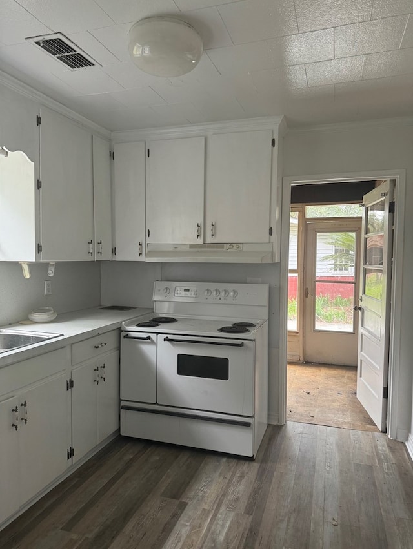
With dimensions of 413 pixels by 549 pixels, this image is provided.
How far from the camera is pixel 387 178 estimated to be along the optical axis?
3029 mm

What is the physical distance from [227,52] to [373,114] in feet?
4.58

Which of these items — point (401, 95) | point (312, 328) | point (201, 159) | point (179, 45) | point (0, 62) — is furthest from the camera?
point (312, 328)

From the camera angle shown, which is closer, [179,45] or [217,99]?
[179,45]

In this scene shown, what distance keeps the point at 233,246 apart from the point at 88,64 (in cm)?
155

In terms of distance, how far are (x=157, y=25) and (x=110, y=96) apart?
37.7 inches

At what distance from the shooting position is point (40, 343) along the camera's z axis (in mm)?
2213

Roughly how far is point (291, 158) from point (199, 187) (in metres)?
0.79

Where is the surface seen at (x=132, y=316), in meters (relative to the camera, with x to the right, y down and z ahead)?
(-0.59, 0.34, 3.18)

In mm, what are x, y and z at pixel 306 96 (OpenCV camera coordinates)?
(640, -1142, 2536)

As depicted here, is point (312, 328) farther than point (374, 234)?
Yes

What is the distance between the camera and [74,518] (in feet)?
6.84

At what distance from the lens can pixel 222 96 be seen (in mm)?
2542

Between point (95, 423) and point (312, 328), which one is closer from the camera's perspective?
point (95, 423)

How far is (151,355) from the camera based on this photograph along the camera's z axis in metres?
2.88

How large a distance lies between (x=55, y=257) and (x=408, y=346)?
105 inches

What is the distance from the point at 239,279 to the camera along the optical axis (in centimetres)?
337

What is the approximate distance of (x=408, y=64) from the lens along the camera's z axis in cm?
209

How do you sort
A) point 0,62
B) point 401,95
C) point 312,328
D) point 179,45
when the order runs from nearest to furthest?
point 179,45
point 0,62
point 401,95
point 312,328

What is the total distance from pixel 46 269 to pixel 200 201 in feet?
4.32

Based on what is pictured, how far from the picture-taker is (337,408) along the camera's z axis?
370 cm

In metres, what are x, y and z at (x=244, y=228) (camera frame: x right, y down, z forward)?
(0.29, -0.35, 3.03)

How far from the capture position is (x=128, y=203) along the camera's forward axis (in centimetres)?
333
